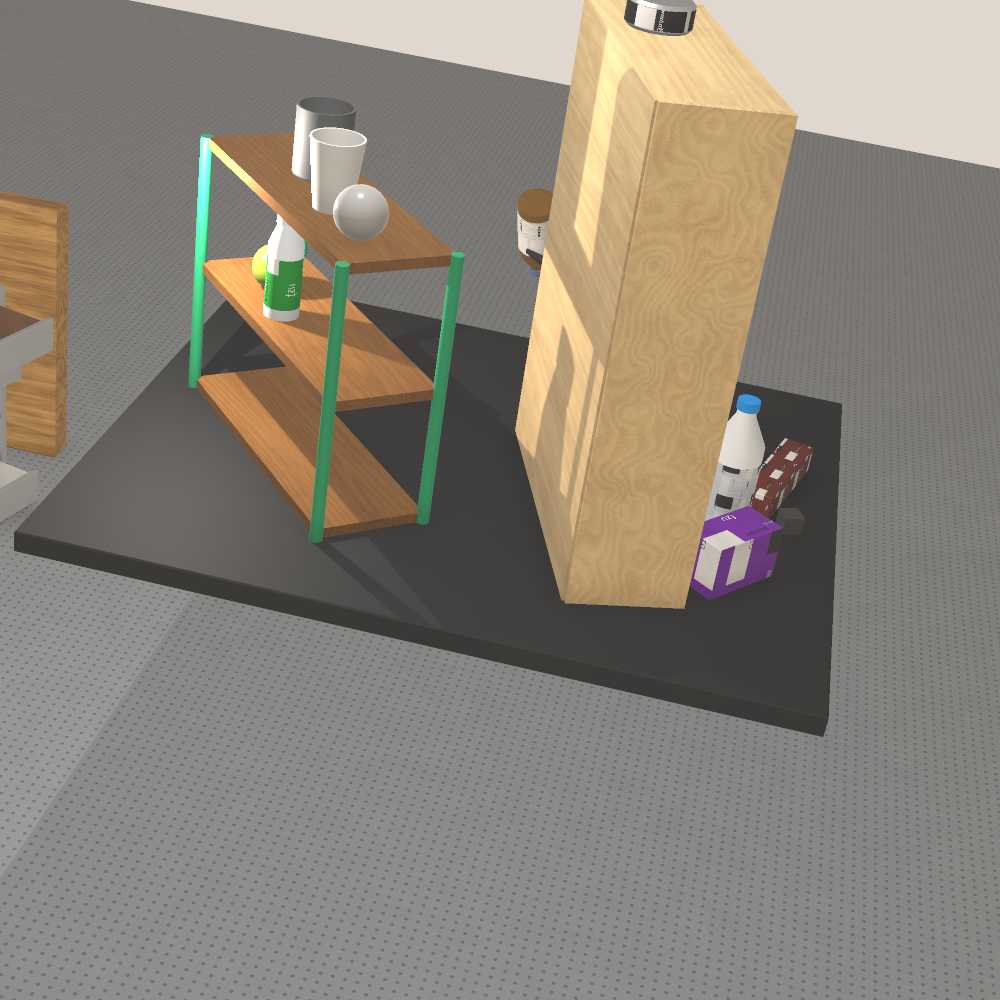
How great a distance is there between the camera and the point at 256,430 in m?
2.336

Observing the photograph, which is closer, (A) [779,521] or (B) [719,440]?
(B) [719,440]

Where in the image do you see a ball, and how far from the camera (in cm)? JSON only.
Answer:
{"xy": [360, 212], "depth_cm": 197.8}

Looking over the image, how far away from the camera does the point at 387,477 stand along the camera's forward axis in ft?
7.457

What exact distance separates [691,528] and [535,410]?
36.6 cm

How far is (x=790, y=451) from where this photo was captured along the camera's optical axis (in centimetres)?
244.9

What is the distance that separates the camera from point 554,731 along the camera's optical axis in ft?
10.069

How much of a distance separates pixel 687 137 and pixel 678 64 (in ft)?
0.528

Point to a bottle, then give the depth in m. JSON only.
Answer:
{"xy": [283, 273], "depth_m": 2.190}

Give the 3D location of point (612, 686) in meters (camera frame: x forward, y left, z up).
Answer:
(1.997, -0.133, -0.221)

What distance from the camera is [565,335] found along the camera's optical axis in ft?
7.088

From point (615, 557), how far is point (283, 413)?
0.587 m

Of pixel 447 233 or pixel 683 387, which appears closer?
pixel 683 387

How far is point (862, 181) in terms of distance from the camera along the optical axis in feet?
20.152

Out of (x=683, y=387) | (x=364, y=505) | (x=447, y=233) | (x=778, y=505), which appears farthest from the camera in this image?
(x=447, y=233)

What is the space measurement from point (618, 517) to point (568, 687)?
3.949 ft

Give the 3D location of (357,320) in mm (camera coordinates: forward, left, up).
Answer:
(2260, 191, 241)

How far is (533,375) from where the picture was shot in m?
2.359

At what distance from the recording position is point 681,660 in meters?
2.018
